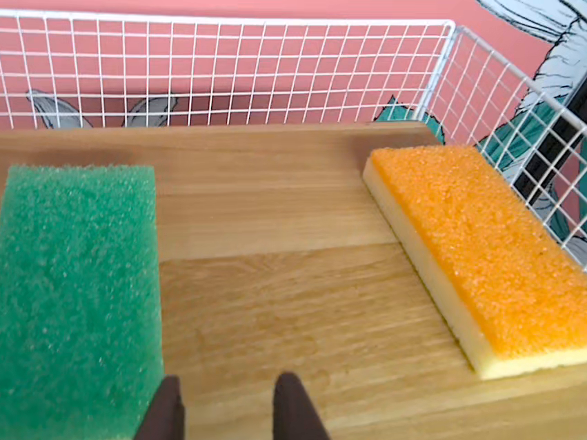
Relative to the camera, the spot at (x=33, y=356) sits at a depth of 15.7 centimeters.
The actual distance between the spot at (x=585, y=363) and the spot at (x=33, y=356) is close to 22.9 centimeters.
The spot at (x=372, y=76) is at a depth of 59.3 centimeters.
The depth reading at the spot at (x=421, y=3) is 53.7 centimeters.
